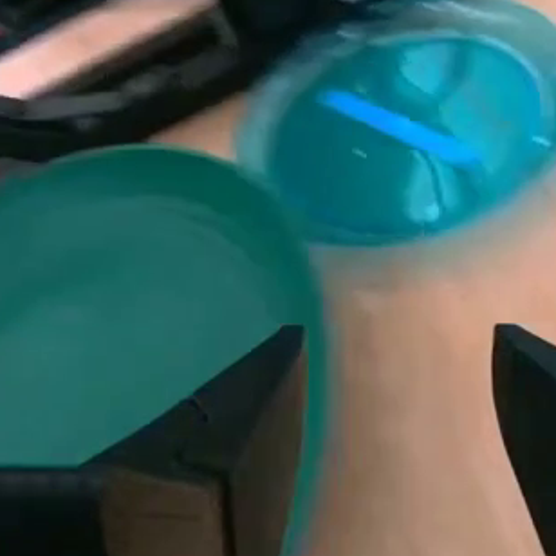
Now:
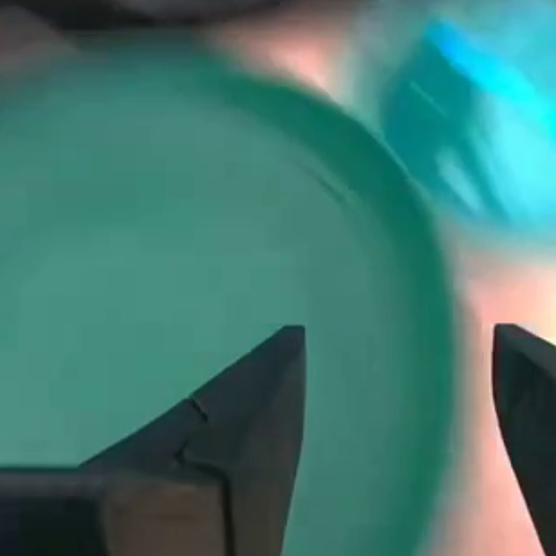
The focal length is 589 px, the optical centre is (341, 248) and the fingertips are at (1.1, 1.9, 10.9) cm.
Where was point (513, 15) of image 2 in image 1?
[372, 61]
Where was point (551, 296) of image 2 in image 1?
[438, 291]
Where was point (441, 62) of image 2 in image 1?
[318, 111]
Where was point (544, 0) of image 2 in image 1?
[397, 45]
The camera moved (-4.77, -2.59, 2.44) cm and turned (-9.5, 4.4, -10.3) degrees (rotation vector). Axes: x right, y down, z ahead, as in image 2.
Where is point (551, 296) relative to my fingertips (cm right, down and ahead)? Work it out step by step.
Same point in image 1: (438, 291)
Lens distortion: small
Corrected for the turn = (438, 291) rotated by (9.5, -4.4, 10.3) degrees = (392, 206)
Shift in x = 392 - 551 = -159 px
Pixels from centre = 392 - 341 = 51 px
Depth = (focal length * move right - pixels from centre * move ahead) / shift = (589 * (-4.77) - 51 * 2.44) / (-159) = (-2809.53 - 124.44) / (-159) = -2933.97 / (-159) = 18.5 cm
Right of the camera = (x - centre x) * depth / focal length = (551 - 341) * 18.5 / 589 = 6.6 cm
Down from the camera = (y - centre y) * depth / focal length = (296 - 248) * 18.5 / 589 = 1.5 cm
Offset = (right, down, depth) - fingertips = (6.6, 1.5, 18.5) - (1.1, 1.9, 10.9) = (5.5, -0.4, 7.6) cm
Between the fingers? no
